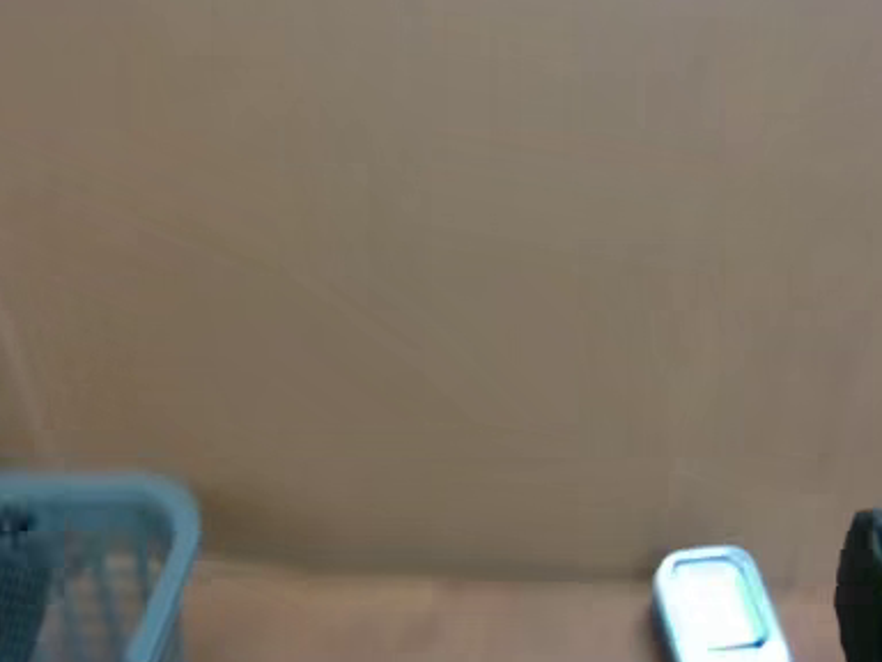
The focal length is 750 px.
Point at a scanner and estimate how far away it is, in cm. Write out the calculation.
Pixel: (715, 617)
Edges: (667, 643), (775, 610)
Size in the image = √((775 - 667)² + (643 - 610)²) = 113 px
True size ≈ 10.6 cm
Distance from the camera = focal length · true size / size in the image = 750 · 10.6 / 113 = 70.4 cm
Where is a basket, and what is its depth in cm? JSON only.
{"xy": [102, 557], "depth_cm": 55.4}
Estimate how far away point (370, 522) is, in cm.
80.2
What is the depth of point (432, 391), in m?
0.711
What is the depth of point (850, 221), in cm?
59.3
